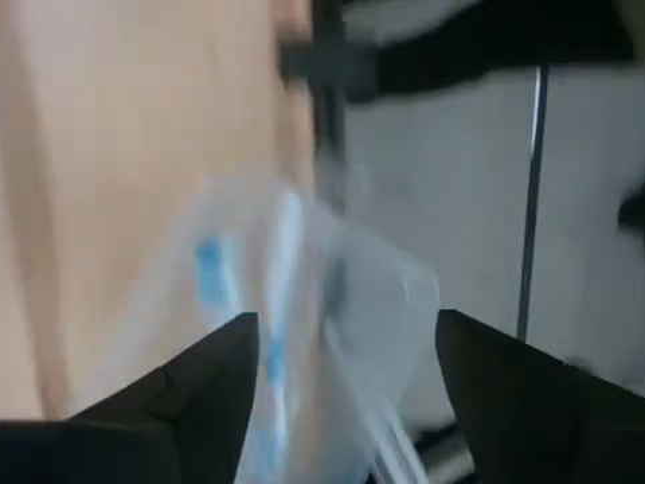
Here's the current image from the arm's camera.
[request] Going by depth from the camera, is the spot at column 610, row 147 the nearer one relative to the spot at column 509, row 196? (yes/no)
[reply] No.
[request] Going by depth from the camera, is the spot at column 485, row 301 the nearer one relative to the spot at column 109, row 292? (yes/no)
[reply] No.
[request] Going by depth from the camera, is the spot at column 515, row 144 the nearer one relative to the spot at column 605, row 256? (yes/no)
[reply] Yes.
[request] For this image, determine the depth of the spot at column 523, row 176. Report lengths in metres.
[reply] Approx. 1.51 m.
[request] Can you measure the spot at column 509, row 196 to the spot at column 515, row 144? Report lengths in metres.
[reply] Approx. 0.17 m.
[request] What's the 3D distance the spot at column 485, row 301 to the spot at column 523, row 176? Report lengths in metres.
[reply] Approx. 0.45 m.
